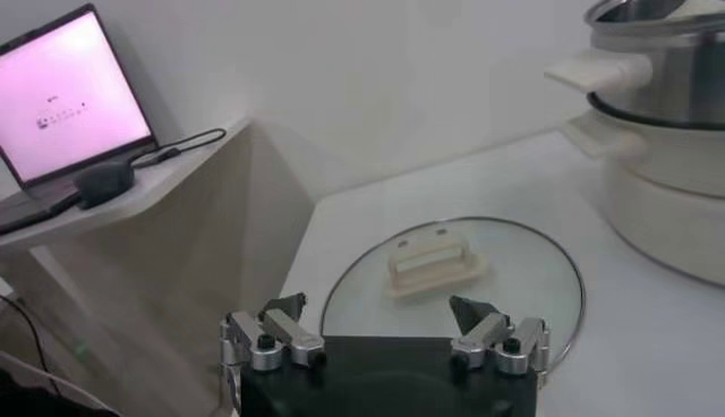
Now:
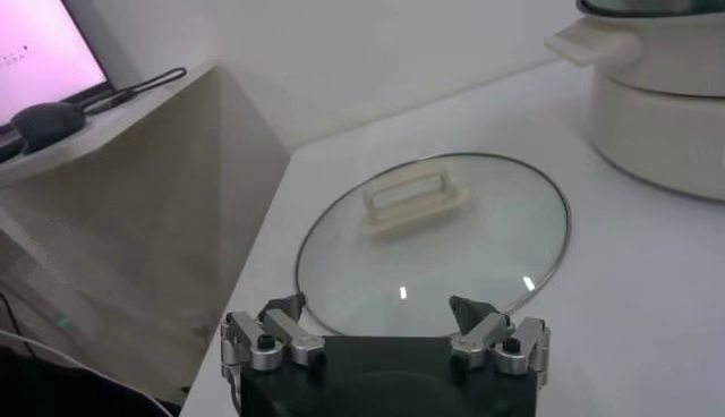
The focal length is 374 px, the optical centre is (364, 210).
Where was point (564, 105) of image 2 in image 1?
[579, 174]
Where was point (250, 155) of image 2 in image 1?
[276, 203]
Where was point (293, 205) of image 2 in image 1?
[318, 258]
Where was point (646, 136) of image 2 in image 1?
[656, 221]
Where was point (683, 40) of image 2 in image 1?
[685, 147]
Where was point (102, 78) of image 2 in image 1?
[147, 132]
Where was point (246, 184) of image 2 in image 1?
[270, 229]
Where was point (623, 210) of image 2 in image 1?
[636, 288]
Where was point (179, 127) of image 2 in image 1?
[212, 175]
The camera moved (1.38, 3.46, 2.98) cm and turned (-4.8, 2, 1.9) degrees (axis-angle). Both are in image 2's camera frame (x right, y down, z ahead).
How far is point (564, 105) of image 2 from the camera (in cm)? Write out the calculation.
Same point in image 1: (579, 174)
Lens distortion: small
Without the rotation = (579, 174) rotated by (4.8, -2, -1.9) degrees = (563, 136)
Disparity in y = 136 − 105 = 31 px
Pixels from centre = 136 − 210 = -74 px
Depth = (focal length × move down − pixels from centre × move ahead) / disparity = (374 × 3.46 − (-74) × 2.98) / 31 = (1294.04 − (-220.52)) / 31 = 1514.56 / 31 = 48.9 cm
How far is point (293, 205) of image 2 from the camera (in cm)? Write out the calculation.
Same point in image 1: (318, 258)
Lens distortion: small
Without the rotation = (318, 258) rotated by (4.8, -2, -1.9) degrees = (306, 228)
Disparity in y = 228 − 205 = 23 px
Pixels from centre = 228 − 210 = 18 px
Depth = (focal length × move down − pixels from centre × move ahead) / disparity = (374 × 3.46 − 18 × 2.98) / 23 = (1294.04 − 53.64) / 23 = 1240.4 / 23 = 53.9 cm
